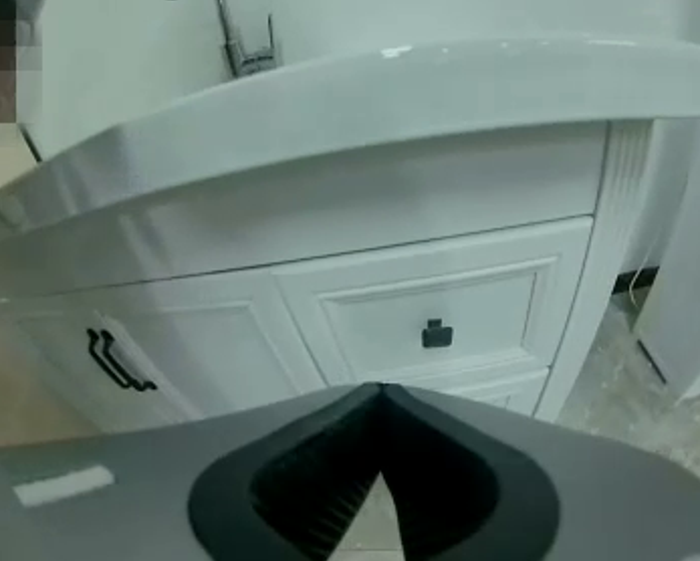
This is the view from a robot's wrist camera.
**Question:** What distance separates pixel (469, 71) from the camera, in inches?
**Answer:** About 5.3 inches

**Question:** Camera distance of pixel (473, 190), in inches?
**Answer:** About 8.4 inches

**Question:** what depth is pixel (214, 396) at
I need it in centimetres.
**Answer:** About 42.2 centimetres

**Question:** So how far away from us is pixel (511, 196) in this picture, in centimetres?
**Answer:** About 21.3 centimetres

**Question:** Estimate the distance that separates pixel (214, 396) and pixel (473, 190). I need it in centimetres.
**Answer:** About 42.5 centimetres

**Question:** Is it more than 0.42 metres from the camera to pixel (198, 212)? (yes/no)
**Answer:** No

